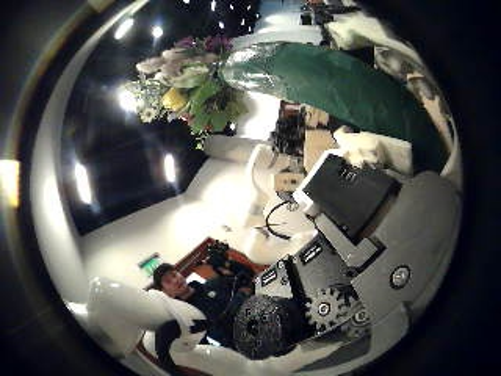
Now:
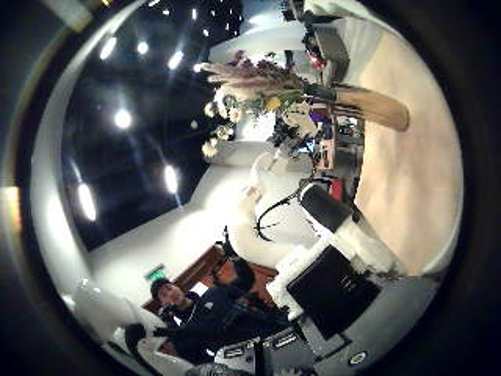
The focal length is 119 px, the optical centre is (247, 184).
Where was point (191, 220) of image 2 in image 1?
[188, 210]
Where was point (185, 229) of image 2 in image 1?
[181, 219]
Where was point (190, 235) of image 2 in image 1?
[186, 225]
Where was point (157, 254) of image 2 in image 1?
[152, 243]
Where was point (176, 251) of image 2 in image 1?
[172, 240]
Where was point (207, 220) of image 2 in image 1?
[204, 211]
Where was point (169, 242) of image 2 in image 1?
[165, 230]
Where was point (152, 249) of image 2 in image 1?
[147, 238]
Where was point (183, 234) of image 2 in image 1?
[180, 223]
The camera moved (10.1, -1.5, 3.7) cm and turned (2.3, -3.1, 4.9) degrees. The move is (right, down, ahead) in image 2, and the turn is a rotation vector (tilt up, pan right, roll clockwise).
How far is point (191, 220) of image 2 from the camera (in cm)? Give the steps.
Match in image 1: (188, 210)
Lens distortion: small
Without the rotation = (188, 210) rotated by (-2.3, 3.1, -4.9) degrees = (198, 219)
Parallax in x = 198 - 191 = 7 px, too small to triangulate
Estimated depth: about 216.0 cm
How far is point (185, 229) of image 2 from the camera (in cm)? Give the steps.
Match in image 1: (181, 219)
Lens distortion: too large to triangulate
Estimated depth: about 191.1 cm
